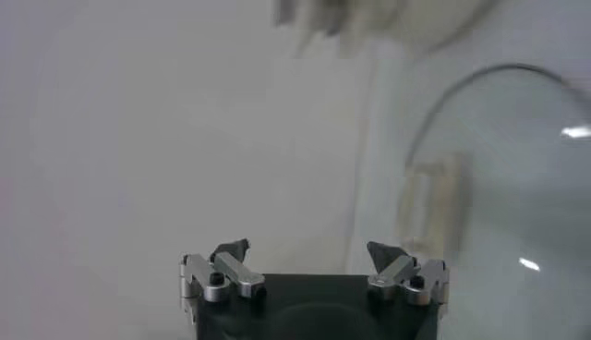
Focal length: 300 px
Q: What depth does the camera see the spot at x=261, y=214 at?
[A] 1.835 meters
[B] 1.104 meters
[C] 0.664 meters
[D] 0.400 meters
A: [C] 0.664 meters
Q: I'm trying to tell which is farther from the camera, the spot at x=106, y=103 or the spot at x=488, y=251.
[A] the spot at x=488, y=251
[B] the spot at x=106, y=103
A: [B] the spot at x=106, y=103
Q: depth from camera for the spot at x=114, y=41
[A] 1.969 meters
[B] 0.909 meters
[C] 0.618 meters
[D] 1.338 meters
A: [C] 0.618 meters
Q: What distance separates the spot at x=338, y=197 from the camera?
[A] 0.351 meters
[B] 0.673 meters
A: [B] 0.673 meters
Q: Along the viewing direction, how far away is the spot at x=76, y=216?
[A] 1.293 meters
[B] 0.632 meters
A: [B] 0.632 meters
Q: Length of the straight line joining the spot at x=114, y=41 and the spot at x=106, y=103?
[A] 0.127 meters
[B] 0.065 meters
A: [A] 0.127 meters
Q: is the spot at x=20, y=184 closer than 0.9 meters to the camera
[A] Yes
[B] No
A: [A] Yes
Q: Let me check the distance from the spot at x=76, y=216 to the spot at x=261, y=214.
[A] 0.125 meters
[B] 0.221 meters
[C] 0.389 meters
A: [C] 0.389 meters
